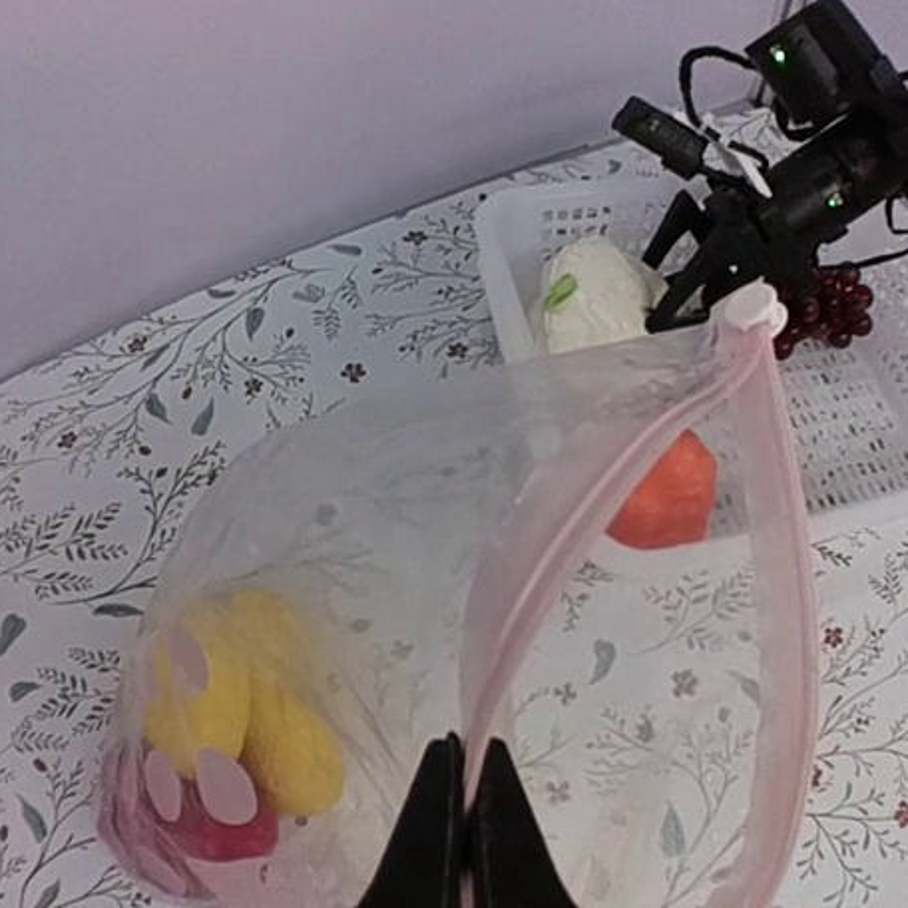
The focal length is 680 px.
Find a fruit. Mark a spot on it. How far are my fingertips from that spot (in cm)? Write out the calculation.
Where the fingertips would meet: pixel (465, 765), depth ≈ 9.4 cm
Fruit: pixel (644, 528), depth ≈ 37.3 cm
Ahead = object depth − fingertip depth = 37.3 − 9.4 = 27.9 cm
Right of the fingertips ≈ 10.2 cm
Down from the fingertips ≈ 0.9 cm
Straight-line distance = √(ahead² + right² + down²) = √(27.9² + 10.2² + 0.9²) = 29.7 cm
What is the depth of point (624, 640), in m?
0.361
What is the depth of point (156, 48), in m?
0.357
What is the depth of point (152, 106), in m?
0.385
